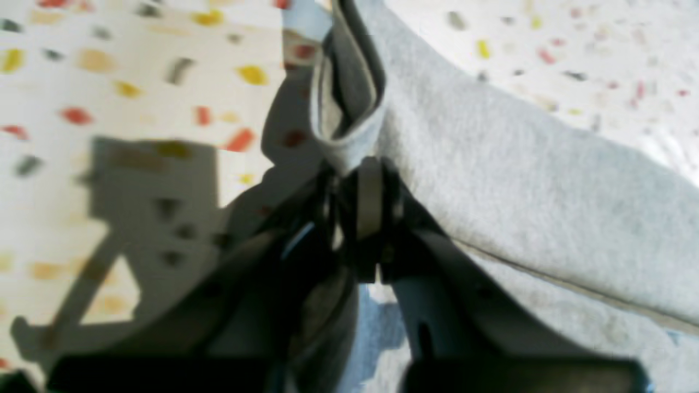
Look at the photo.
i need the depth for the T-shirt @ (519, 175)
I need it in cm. 15.6 centimeters
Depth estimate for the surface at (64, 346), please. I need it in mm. 107 millimeters
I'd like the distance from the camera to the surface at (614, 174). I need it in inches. 6.8 inches
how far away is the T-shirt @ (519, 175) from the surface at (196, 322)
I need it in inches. 6.2 inches
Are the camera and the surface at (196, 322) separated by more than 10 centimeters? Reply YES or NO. NO
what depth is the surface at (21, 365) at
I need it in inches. 4.0 inches
